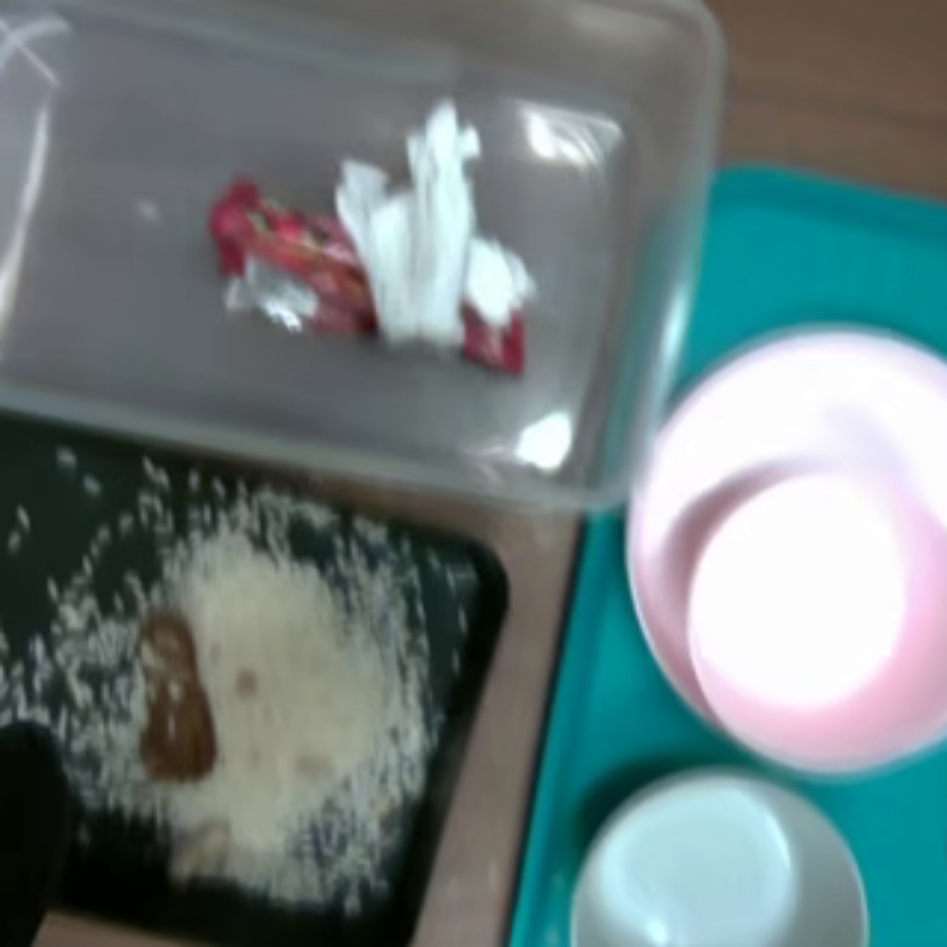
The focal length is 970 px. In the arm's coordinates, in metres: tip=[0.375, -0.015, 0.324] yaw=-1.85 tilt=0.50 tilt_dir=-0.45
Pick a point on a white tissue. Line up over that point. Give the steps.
White tissue: at (424, 226)
Where the gripper would land: (445, 541)
Gap right in the image ≈ -0.011 m
Gap up in the image ≈ 0.124 m
Image right, in the arm's axes = (cos(yaw), sin(yaw)) = (cos(-1.85), sin(-1.85)) = (-0.276, -0.961)
Image up, in the arm's axes = (-sin(yaw), cos(yaw)) = (0.961, -0.276)
Move = gap right × image right + gap up × image up = -0.011 × (-0.276, -0.961) + 0.124 × (0.961, -0.276) = (0.122, -0.024) m
New position = tip + move = (0.375, -0.015) + (0.122, -0.024) = (0.497, -0.039) m
Distance to move = √(0.122² + (-0.024)²) = 0.124 m
Lined up to begin with (within 0.02 m)? 0.124 ≥ 0.02, so no
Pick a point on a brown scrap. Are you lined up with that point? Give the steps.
Brown scrap: at (173, 723)
Where the gripper would land: (445, 541)
Gap right in the image ≈ -0.112 m
Gap up in the image ≈ -0.074 m
Image right, in the arm's axes = (cos(yaw), sin(yaw)) = (cos(-1.85), sin(-1.85)) = (-0.276, -0.961)
Image up, in the arm's axes = (-sin(yaw), cos(yaw)) = (0.961, -0.276)
Move = gap right × image right + gap up × image up = -0.112 × (-0.276, -0.961) + (-0.074) × (0.961, -0.276) = (-0.040, 0.128) m
New position = tip + move = (0.375, -0.015) + (-0.040, 0.128) = (0.335, 0.113) m
Distance to move = √((-0.040)² + 0.128²) = 0.134 m
Lined up (within 0.02 m)? 0.134 ≥ 0.02, so no
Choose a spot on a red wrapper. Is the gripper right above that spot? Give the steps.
Red wrapper: at (276, 250)
Where the gripper would land: (445, 541)
Gap right in the image ≈ -0.070 m
Gap up in the image ≈ 0.120 m
Image right, in the arm's axes = (cos(yaw), sin(yaw)) = (cos(-1.85), sin(-1.85)) = (-0.276, -0.961)
Image up, in the arm's axes = (-sin(yaw), cos(yaw)) = (0.961, -0.276)
Move = gap right × image right + gap up × image up = -0.070 × (-0.276, -0.961) + 0.120 × (0.961, -0.276) = (0.135, 0.034) m
New position = tip + move = (0.375, -0.015) + (0.135, 0.034) = (0.510, 0.019) m
Distance to move = √(0.135² + 0.034²) = 0.139 m
Lined up (within 0.02 m)? 0.139 ≥ 0.02, so no
